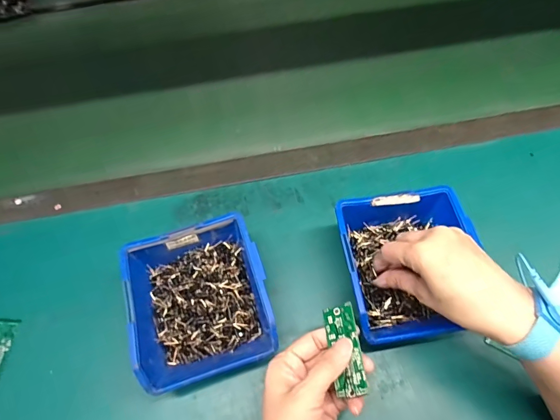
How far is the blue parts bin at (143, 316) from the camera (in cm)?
34.9
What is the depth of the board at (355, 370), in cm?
28.7
